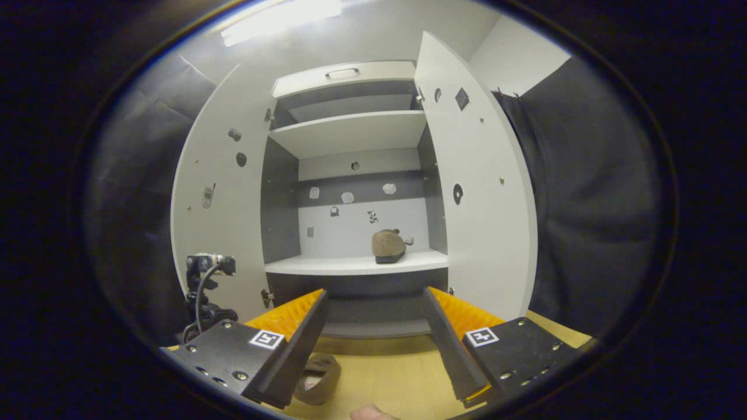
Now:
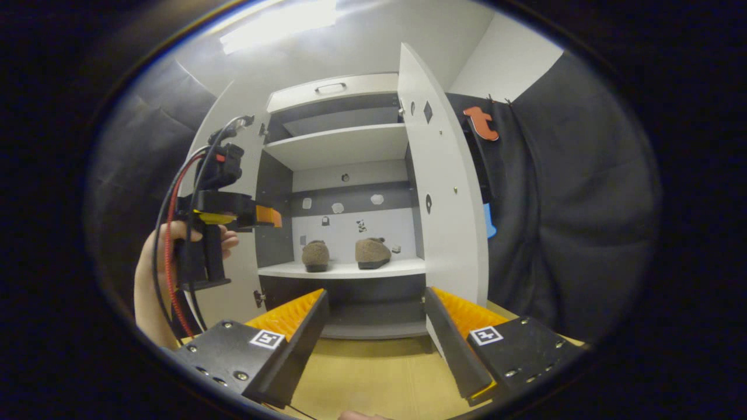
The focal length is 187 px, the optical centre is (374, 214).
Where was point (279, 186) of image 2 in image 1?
[284, 175]
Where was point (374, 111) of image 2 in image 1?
[388, 97]
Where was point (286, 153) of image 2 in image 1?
[293, 140]
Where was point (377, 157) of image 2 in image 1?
[390, 145]
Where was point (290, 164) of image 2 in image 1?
[297, 151]
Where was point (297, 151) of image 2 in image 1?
[305, 137]
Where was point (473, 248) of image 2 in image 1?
[523, 241]
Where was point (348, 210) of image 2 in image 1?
[358, 200]
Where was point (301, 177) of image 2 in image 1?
[307, 165]
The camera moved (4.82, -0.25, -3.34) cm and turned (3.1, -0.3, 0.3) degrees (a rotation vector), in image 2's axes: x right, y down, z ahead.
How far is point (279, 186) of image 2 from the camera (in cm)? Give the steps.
In image 1: (284, 175)
Lens distortion: too large to triangulate
Depth by eye: about 64.1 cm
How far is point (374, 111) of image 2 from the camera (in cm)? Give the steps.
In image 1: (388, 97)
Lens distortion: too large to triangulate
Depth by eye: about 61.4 cm
